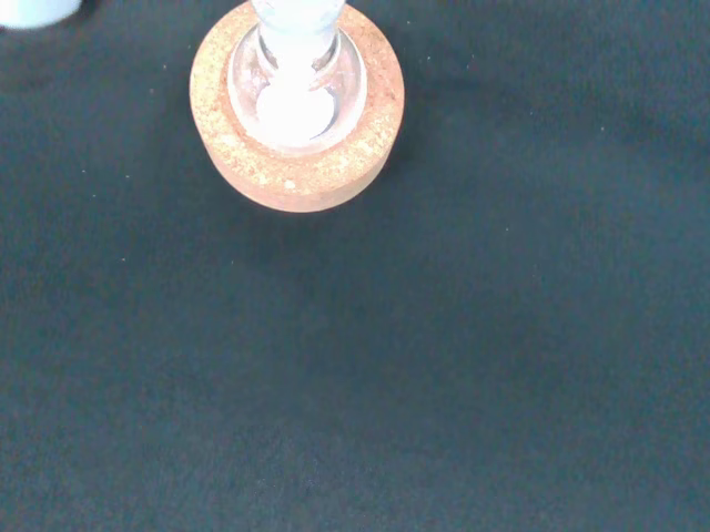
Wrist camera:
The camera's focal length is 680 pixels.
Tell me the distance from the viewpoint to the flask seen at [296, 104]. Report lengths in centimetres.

24 cm

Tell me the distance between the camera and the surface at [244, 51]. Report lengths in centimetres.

24 cm

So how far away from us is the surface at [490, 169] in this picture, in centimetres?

28 cm

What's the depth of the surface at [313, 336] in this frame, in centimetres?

26 cm

